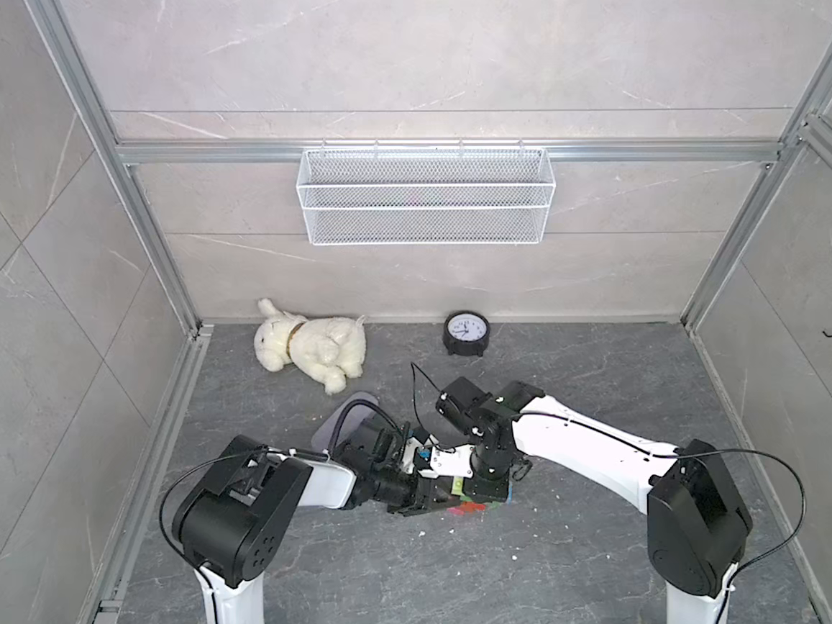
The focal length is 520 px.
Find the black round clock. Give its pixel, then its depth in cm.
(465, 332), 117.8 cm
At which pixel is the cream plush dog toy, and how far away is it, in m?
(327, 350), 1.030 m
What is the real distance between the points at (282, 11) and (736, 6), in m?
0.678
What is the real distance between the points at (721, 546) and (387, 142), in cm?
78.5
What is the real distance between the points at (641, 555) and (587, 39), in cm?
83.6
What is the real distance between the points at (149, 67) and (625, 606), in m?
1.151
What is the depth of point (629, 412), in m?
1.069
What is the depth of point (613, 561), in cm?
87.8
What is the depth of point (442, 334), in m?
1.176
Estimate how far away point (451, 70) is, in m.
0.841
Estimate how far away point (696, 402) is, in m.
1.089
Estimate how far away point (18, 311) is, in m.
0.743
